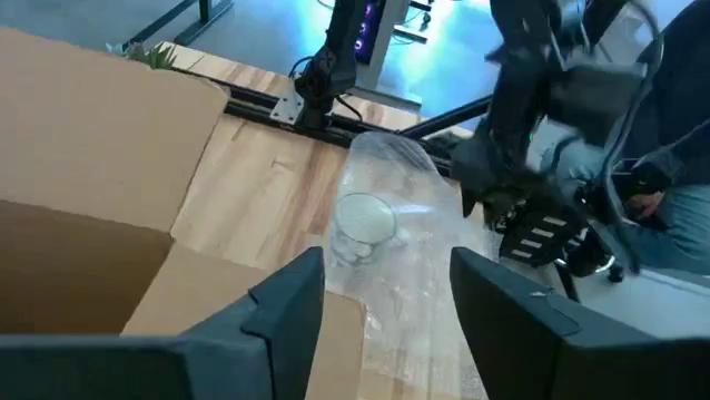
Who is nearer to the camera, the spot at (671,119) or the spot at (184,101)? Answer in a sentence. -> Comparing how far the spot at (671,119) and the spot at (184,101) are from the camera, the nearer is the spot at (184,101).
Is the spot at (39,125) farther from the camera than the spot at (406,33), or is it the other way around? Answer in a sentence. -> Comparing the spot at (39,125) with the spot at (406,33), the object at greater depth is the spot at (406,33).
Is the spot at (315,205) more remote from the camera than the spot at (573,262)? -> No
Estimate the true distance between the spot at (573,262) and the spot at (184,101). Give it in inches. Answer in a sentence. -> The vector from the spot at (573,262) to the spot at (184,101) has a length of 63.7in.
